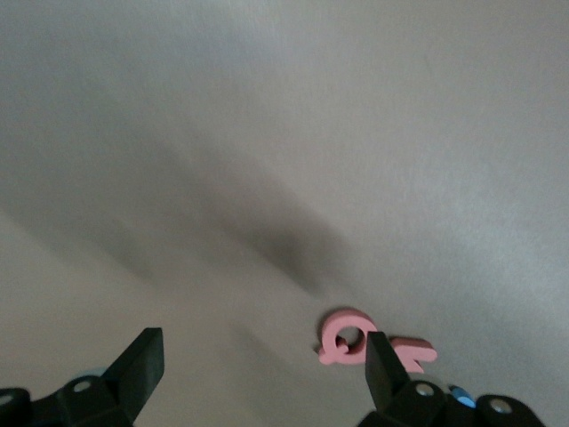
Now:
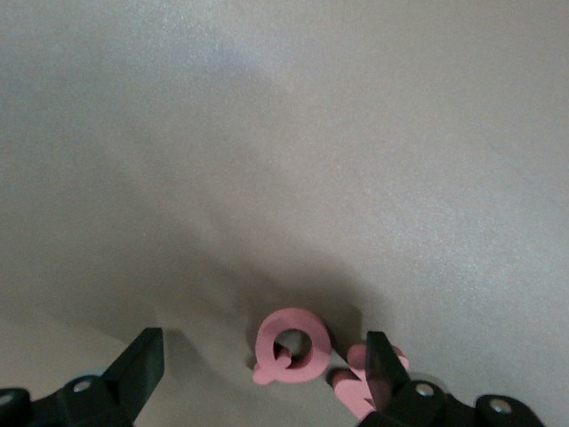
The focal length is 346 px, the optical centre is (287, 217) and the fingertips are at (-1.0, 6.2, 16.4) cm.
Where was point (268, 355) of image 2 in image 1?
[330, 344]
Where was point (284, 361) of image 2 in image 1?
[343, 349]
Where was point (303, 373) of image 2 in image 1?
[357, 357]
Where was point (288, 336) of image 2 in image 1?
[347, 331]
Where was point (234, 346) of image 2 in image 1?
[304, 336]
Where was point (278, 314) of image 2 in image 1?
[339, 315]
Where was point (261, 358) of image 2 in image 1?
[326, 346]
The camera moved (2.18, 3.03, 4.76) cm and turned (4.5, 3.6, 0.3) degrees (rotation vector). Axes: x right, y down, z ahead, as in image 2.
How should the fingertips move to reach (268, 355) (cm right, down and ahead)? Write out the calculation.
Same point in image 1: (330, 344)
Lens distortion: small
With the camera's turn undone = (330, 344) rotated by (-4.5, -3.6, -0.3) degrees = (310, 375)
Parallax in x = 310 - 268 = 42 px
Pixels from centre = 310 - 287 = 23 px
Depth = (focal length · move right - pixels from centre · move ahead) / parallax = (346 · 2.18 - 23 · 4.76) / 42 = (754.28 - 109.48) / 42 = 644.8 / 42 = 15.4 cm
Right of the camera = (x - centre x) · depth / focal length = (268 - 287) · 15.4 / 346 = -0.8 cm
Down from the camera = (y - centre y) · depth / focal length = (355 - 217) · 15.4 / 346 = 6.1 cm
From the fingertips = (right, down, depth) - fingertips = (-0.8, 6.1, 15.4) - (-1.0, 6.2, 16.4) = (0.2, -0.1, -1.0) cm
Between the fingers? yes
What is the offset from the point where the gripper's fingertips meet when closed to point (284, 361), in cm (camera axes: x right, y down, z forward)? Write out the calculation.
Same point in image 1: (343, 349)
Lens distortion: small
With the camera's turn undone = (343, 349) rotated by (-4.5, -3.6, -0.3) degrees = (323, 380)
Parallax in x = 323 - 284 = 39 px
Pixels from centre = 323 - 287 = 36 px
Depth = (focal length · move right - pixels from centre · move ahead) / parallax = (346 · 2.18 - 36 · 4.76) / 39 = (754.28 - 171.36) / 39 = 582.92 / 39 = 14.9 cm
Right of the camera = (x - centre x) · depth / focal length = (284 - 287) · 14.9 / 346 = -0.1 cm
Down from the camera = (y - centre y) · depth / focal length = (361 - 217) · 14.9 / 346 = 6.2 cm
From the fingertips = (right, down, depth) - fingertips = (-0.1, 6.2, 14.9) - (-1.0, 6.2, 16.4) = (0.9, 0.0, -1.5) cm
Between the fingers? yes
